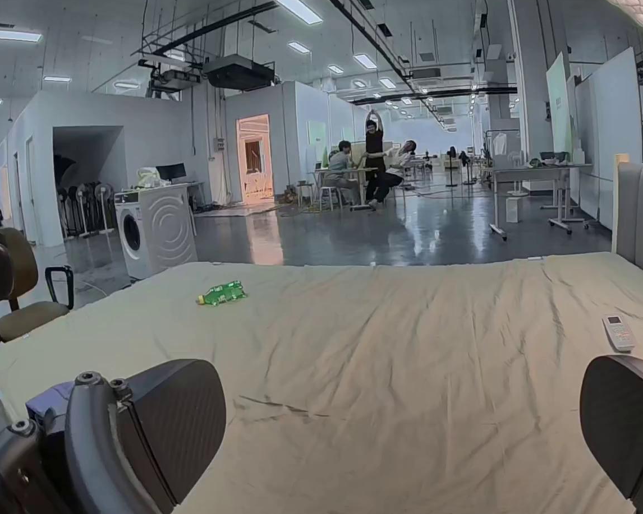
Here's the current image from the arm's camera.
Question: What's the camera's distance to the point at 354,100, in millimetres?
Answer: 7243

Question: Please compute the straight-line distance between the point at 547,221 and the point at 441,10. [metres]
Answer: 6.093

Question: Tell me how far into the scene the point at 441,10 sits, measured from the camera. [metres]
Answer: 5.694

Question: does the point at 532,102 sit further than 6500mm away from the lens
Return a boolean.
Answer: false

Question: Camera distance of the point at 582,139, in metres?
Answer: 2.821

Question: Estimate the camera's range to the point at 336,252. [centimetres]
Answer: 345.0

